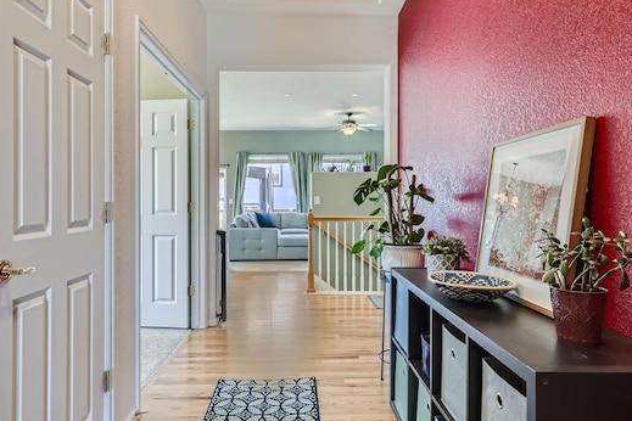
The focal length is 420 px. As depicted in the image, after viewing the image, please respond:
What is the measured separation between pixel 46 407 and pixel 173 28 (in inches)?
87.9

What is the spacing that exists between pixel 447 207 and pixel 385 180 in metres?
0.52

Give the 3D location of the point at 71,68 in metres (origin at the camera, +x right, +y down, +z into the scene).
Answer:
(-0.89, -0.52, 1.48)

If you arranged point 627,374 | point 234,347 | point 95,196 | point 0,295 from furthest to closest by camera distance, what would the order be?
point 234,347
point 95,196
point 0,295
point 627,374

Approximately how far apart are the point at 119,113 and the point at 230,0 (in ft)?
6.22

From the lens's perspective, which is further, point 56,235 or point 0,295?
point 56,235

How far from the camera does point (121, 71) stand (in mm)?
1914

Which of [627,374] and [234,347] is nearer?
[627,374]

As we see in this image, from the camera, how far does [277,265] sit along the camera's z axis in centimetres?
726

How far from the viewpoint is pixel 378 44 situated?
361cm

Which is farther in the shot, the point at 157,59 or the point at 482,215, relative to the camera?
the point at 157,59

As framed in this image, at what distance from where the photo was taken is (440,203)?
2648 mm

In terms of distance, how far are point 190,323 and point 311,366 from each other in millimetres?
1297

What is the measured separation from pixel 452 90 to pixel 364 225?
3537 mm

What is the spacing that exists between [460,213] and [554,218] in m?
0.94

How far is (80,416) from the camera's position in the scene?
1.62 metres

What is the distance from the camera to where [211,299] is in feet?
12.1

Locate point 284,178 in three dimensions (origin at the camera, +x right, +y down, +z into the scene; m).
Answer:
(-0.74, -0.75, 9.60)

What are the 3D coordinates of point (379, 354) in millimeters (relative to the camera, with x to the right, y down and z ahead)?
(449, 1026, 3030)

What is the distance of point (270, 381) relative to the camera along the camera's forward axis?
262cm

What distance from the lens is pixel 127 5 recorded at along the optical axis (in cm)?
196

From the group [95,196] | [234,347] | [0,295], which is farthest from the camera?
[234,347]

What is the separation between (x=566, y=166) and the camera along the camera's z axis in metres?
1.35
